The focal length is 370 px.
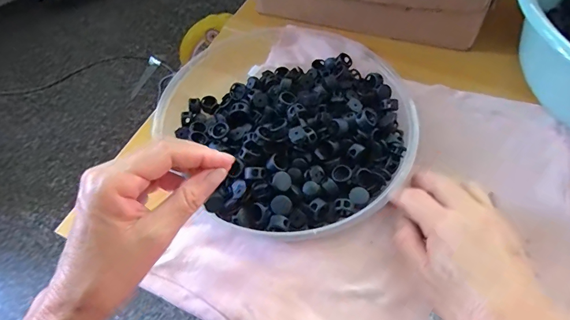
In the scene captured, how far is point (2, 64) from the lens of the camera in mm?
1217

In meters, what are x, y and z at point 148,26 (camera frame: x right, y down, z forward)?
(-0.476, -0.464, 1.298)

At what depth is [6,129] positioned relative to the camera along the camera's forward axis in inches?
41.84

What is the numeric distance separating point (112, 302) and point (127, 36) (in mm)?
1267

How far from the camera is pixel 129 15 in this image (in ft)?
4.24

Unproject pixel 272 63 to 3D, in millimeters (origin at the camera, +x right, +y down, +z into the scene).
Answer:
(-14, -111, 427)

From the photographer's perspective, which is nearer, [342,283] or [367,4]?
[342,283]

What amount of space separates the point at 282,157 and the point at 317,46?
170mm

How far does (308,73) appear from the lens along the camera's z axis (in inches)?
15.78

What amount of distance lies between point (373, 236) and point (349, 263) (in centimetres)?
3.0

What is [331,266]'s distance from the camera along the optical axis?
30.3cm

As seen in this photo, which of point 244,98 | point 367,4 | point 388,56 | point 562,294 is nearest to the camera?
point 562,294

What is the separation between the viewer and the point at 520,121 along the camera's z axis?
36.6 cm

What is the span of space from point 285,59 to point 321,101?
0.11 metres

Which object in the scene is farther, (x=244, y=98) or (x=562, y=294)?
(x=244, y=98)

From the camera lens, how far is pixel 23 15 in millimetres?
1270

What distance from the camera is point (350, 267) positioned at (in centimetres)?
30.2

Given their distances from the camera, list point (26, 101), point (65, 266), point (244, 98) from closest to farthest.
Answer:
1. point (65, 266)
2. point (244, 98)
3. point (26, 101)

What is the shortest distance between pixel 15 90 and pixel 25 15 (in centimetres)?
30.4

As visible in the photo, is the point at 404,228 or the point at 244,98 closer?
the point at 404,228

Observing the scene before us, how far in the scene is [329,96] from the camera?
0.35 metres

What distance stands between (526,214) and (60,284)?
0.35 metres

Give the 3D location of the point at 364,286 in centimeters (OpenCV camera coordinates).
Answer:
(6.3, 9.9, 29.3)
